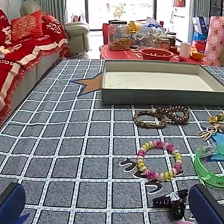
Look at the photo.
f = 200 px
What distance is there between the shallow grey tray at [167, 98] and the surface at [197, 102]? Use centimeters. It comes to 7.0 centimeters.
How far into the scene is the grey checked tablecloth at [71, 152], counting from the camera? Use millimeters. About 272 millimeters.
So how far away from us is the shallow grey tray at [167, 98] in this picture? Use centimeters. Roughly 38.1 centimeters.
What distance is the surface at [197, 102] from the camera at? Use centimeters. Approximately 38.3 centimeters.
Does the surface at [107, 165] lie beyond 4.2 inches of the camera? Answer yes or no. Yes
